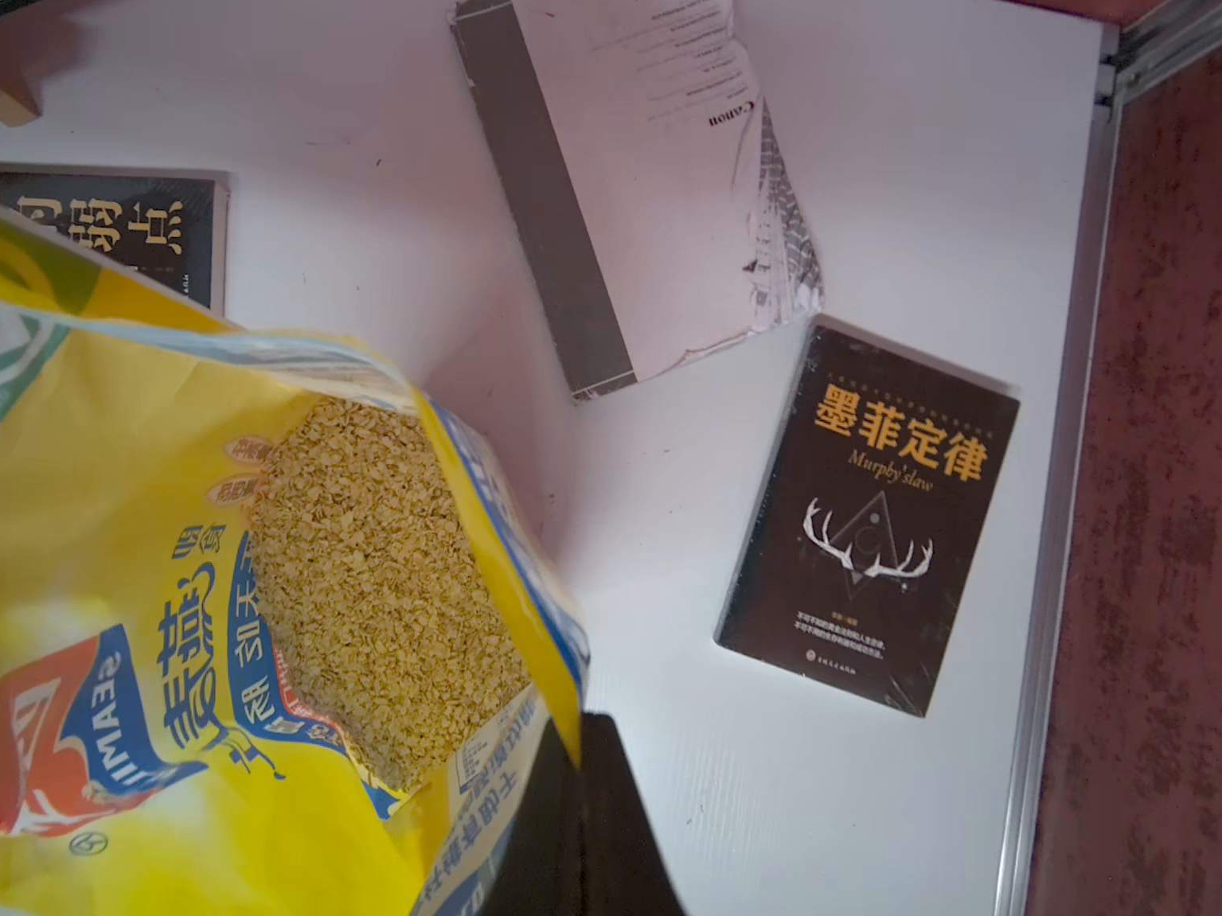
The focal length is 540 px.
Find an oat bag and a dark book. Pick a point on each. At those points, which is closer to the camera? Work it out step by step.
Oat bag: pixel (81, 761), depth: about 15.2 cm
Dark book: pixel (893, 442), depth: about 35.7 cm
Compare the depths: 15.2 < 35.7
Answer: oat bag
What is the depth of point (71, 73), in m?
0.35
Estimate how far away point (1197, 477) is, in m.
0.35
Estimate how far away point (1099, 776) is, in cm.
38.0
